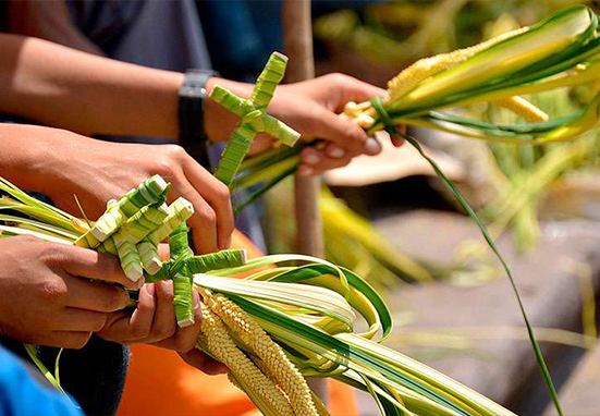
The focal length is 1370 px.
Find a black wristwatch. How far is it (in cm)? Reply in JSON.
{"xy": [194, 114], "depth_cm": 96.1}
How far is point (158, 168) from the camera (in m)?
0.785
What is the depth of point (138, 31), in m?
1.109
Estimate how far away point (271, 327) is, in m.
0.780
